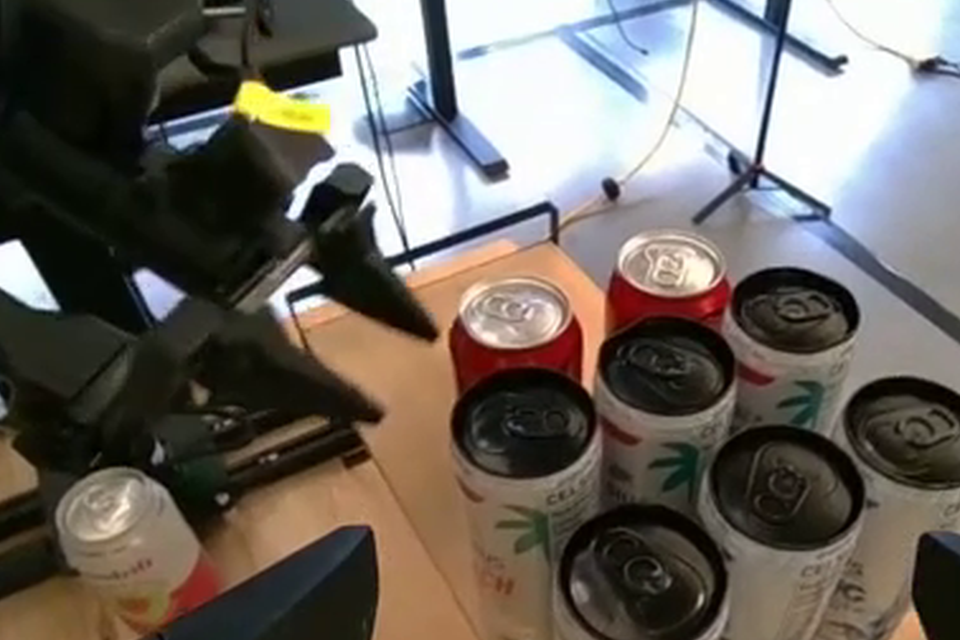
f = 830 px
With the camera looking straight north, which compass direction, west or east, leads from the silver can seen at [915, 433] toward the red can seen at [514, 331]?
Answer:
West.
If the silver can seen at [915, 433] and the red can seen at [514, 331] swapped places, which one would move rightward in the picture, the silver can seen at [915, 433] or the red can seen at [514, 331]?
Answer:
The red can.
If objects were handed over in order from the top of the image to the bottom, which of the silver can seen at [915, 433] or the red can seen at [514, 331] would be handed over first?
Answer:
The red can.
